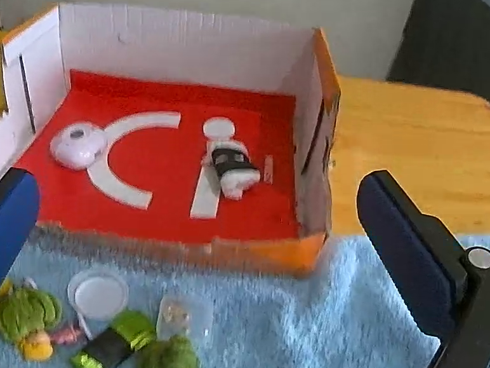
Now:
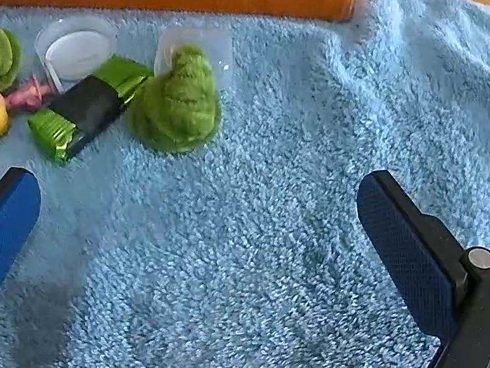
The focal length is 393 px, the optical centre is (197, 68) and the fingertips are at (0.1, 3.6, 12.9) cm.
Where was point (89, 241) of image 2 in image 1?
out of view
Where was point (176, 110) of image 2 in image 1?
out of view
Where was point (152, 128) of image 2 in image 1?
out of view
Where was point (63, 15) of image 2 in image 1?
[86, 257]
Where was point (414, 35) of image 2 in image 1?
[361, 287]
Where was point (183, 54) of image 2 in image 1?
[175, 341]
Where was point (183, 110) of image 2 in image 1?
out of view
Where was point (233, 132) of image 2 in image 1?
out of view
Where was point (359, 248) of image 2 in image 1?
out of view
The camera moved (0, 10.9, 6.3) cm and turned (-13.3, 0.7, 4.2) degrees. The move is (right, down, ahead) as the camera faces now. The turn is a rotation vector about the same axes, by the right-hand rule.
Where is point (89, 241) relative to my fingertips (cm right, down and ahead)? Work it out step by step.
In image 1: out of view, so can't triangulate
Estimated depth ≈ 11.9 cm
Right of the camera ≈ -3.6 cm
Down from the camera ≈ 5.8 cm
Offset = (right, down, depth) − fingertips = (-3.6, 5.8, 11.9) − (0.1, 3.6, 12.9) = (-3.7, 2.2, -1.0) cm
If I closed now, would that point be between the fingertips? no
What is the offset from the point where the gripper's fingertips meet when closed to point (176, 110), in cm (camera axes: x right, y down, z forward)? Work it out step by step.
In image 1: out of view, so can't triangulate
Estimated depth ≈ 13.6 cm
Right of the camera = (x − centre x) × depth / focal length = (176 − 197) × 13.6 / 393 = -0.7 cm
Down from the camera = (y − centre y) × depth / focal length = (110 − 68) × 13.6 / 393 = 1.5 cm
Offset = (right, down, depth) − fingertips = (-0.7, 1.5, 13.6) − (0.1, 3.6, 12.9) = (-0.8, -2.1, 0.7) cm
If I closed now, would that point be between the fingertips? no
